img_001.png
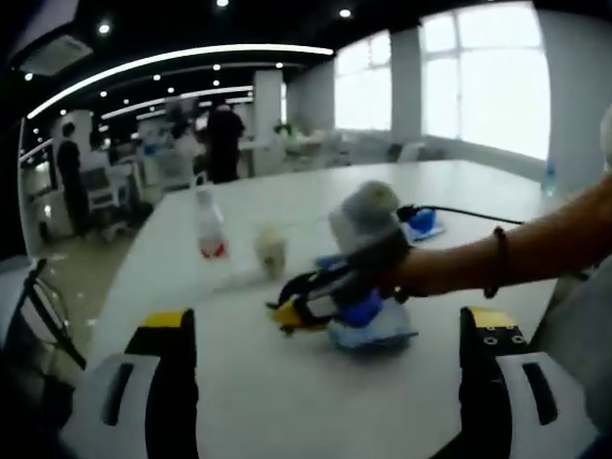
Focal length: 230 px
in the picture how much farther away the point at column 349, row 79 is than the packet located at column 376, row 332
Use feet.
~10.8 feet.
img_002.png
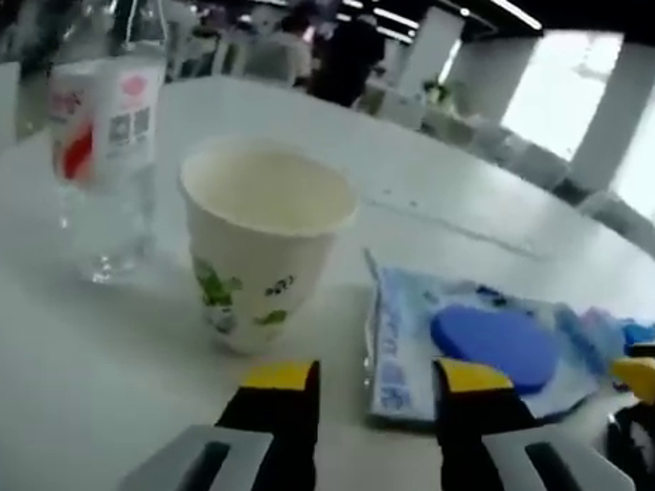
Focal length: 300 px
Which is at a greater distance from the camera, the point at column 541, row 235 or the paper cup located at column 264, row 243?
The point at column 541, row 235.
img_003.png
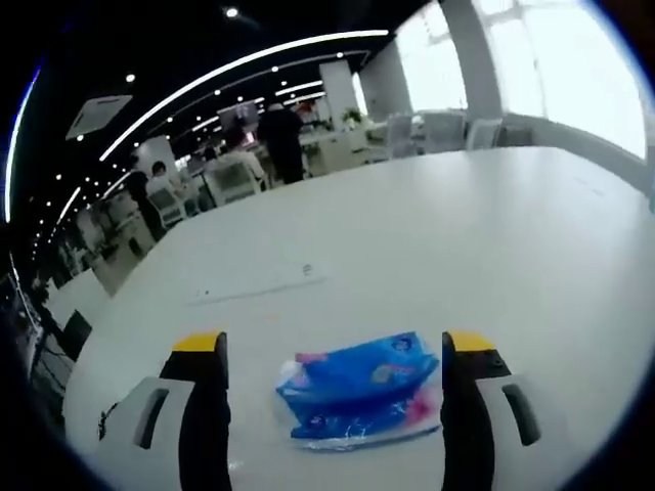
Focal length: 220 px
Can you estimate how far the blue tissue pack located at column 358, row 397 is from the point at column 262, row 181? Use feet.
~8.1 feet.
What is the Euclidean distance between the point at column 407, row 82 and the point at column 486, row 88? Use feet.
~7.0 feet.
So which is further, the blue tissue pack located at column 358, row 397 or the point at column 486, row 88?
The point at column 486, row 88.
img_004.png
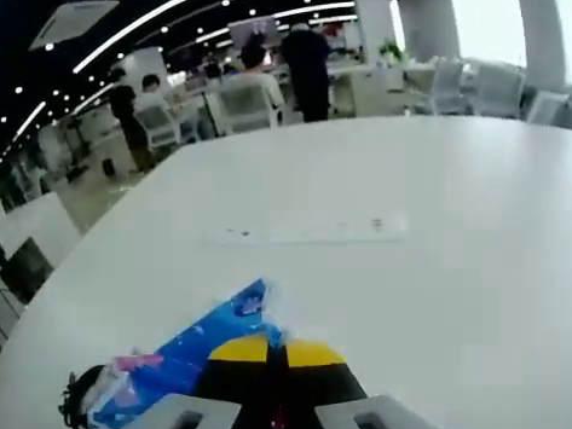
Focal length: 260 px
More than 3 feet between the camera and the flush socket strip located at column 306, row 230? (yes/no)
No.
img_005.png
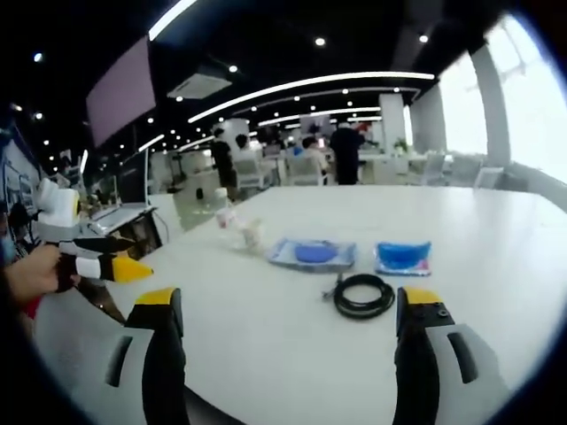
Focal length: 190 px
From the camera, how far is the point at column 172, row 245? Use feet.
~1.9 feet.
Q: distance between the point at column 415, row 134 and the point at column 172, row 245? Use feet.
~20.1 feet.
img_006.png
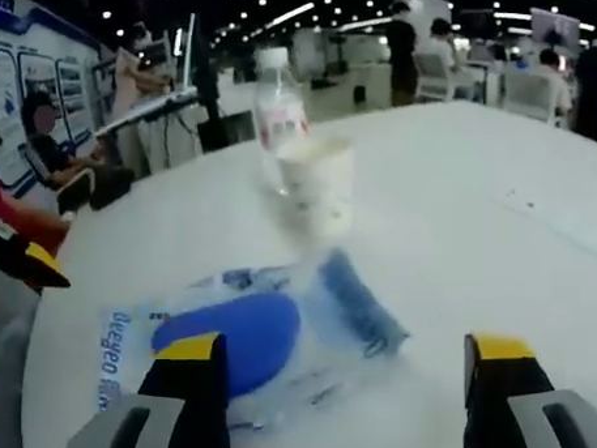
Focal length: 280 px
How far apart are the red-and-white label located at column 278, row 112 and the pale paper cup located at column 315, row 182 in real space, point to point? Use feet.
~0.4 feet.
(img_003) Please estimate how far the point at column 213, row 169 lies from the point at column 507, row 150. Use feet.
~8.2 feet.
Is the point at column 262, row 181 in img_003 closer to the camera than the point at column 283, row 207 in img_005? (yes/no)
No.
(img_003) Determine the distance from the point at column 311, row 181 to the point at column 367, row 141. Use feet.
~7.9 feet.
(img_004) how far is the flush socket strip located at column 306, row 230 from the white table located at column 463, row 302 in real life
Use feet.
~0.8 feet.
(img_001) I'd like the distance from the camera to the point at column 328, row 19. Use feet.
~8.8 feet.
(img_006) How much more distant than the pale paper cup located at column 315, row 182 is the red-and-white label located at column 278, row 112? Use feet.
~0.2 feet.
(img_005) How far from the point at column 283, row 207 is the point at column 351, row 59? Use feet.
~12.9 feet.
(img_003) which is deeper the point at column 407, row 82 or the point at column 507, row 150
The point at column 407, row 82.
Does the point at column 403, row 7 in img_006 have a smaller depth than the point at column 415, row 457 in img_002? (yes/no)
No.
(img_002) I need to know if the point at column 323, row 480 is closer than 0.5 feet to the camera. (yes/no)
Yes.
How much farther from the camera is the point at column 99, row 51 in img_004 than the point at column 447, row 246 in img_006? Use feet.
9.6 feet.
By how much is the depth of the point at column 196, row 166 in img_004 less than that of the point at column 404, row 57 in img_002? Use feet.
12.9 feet.
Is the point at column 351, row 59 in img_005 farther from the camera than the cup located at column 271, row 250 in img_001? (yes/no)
Yes.
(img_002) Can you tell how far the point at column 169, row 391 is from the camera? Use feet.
~0.4 feet.
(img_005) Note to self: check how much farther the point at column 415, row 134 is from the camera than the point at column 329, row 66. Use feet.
~3.7 feet.
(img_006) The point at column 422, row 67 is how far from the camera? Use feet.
~7.3 feet.
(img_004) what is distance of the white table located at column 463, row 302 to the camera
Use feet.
~0.7 feet.
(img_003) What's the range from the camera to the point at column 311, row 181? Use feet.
~2.7 feet.
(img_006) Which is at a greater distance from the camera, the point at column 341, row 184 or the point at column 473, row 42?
The point at column 473, row 42.
